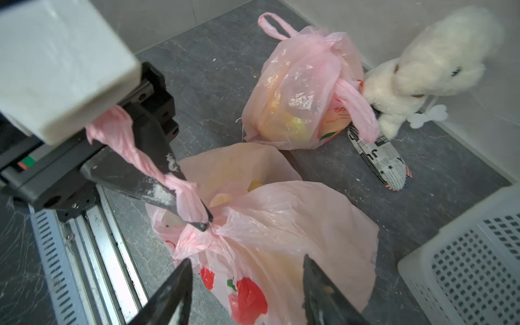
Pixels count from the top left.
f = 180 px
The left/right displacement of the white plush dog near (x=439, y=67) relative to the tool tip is 270 mm to the right.
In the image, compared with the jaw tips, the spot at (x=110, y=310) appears lower.
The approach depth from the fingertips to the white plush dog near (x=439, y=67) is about 231 mm.
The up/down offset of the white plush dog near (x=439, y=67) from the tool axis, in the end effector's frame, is 86 mm up.
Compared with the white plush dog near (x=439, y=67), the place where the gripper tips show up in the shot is lower.
